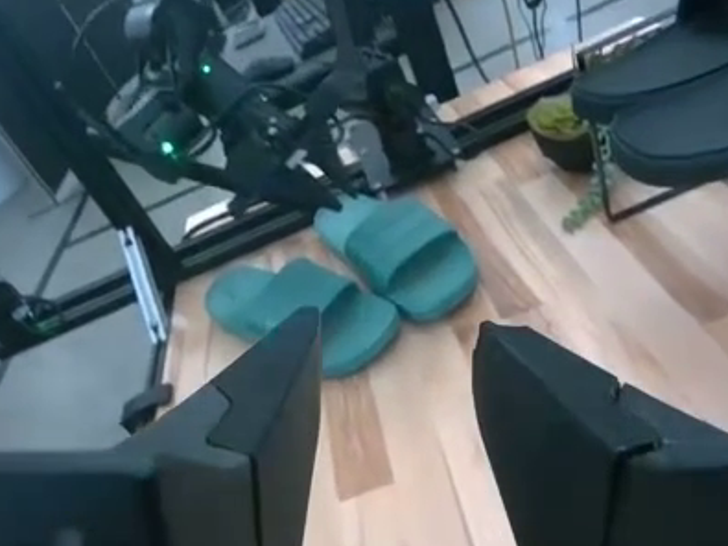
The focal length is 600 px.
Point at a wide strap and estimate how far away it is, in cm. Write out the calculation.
Pixel: (400, 229)
Edge pixels: (358, 269), (429, 211)
Span in the image = sqrt((429 - 358)^2 + (269 - 211)^2) = 92 px
True span: about 9.6 cm
Depth = focal length * true span / span in the image = 600 * 9.6 / 92 = 62.6 cm
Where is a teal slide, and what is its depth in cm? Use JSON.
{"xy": [253, 296], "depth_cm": 64.7}
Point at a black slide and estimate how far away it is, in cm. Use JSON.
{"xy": [712, 37], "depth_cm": 43.5}
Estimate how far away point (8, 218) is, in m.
4.067
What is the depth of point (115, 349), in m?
2.332
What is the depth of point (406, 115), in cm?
74.1
